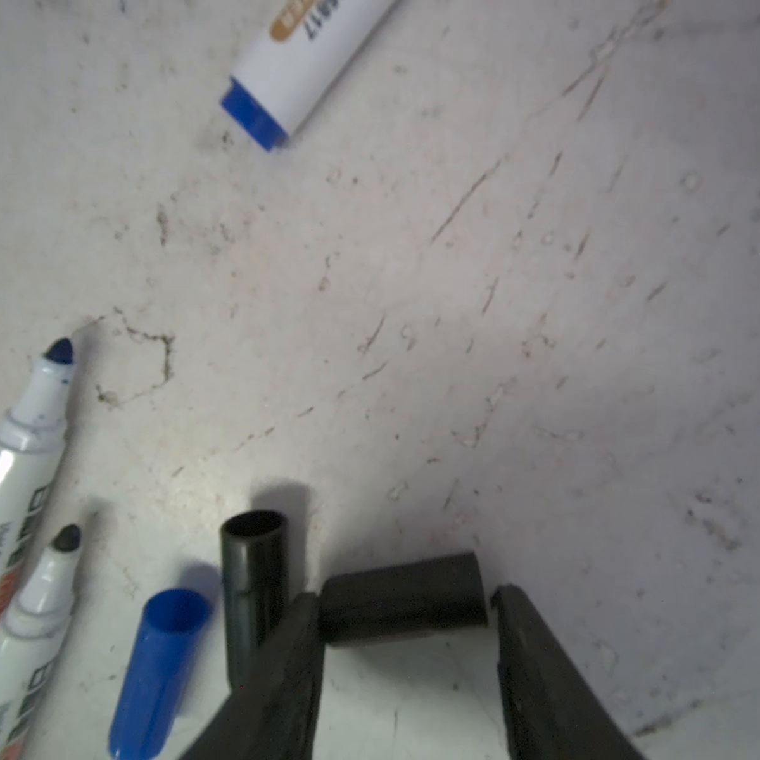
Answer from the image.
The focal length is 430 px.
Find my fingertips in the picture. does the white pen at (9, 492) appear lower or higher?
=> Higher
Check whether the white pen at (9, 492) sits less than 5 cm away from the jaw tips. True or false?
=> False
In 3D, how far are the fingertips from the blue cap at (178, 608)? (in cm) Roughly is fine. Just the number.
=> 5
